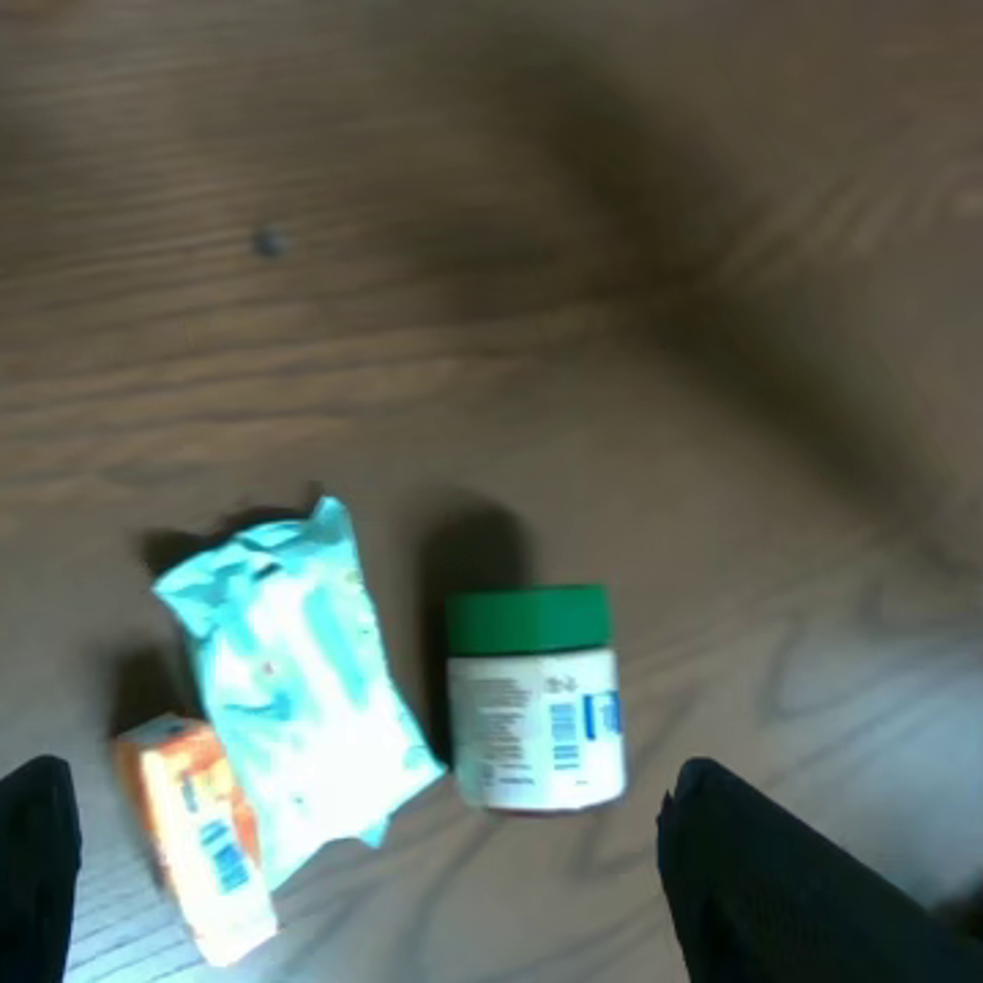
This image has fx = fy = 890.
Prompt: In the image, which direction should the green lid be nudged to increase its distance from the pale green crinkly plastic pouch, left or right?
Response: right

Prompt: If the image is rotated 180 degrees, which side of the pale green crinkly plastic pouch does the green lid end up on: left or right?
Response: left

